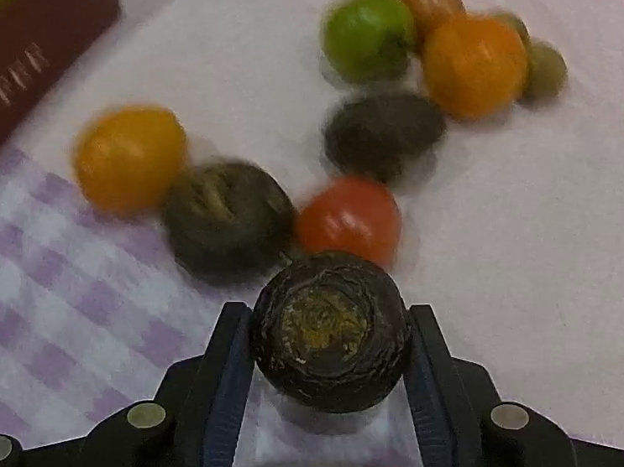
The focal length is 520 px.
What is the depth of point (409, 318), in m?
0.110
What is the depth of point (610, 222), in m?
0.168
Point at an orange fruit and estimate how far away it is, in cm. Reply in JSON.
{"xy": [130, 158], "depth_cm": 15.1}
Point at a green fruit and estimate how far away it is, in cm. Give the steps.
Location: (367, 32)
Edges: (321, 45), (416, 30)
Apparent size = sqrt((416 - 321)**2 + (45 - 30)**2) = 96 px
Real size ~ 3.7 cm
Distance from the camera = focal length * real size / apparent size = 520 * 3.7 / 96 = 20.0 cm
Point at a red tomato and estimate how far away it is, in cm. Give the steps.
Location: (350, 220)
Edges: (300, 208), (400, 229)
Apparent size = sqrt((400 - 300)**2 + (229 - 208)**2) = 102 px
Real size ~ 2.9 cm
Distance from the camera = focal length * real size / apparent size = 520 * 2.9 / 102 = 14.8 cm
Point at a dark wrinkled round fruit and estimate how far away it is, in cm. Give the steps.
Location: (332, 342)
Edges: (298, 401), (367, 263)
Apparent size = sqrt((367 - 298)**2 + (401 - 263)**2) = 154 px
Real size ~ 3.4 cm
Distance from the camera = focal length * real size / apparent size = 520 * 3.4 / 154 = 11.5 cm
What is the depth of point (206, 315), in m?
0.149
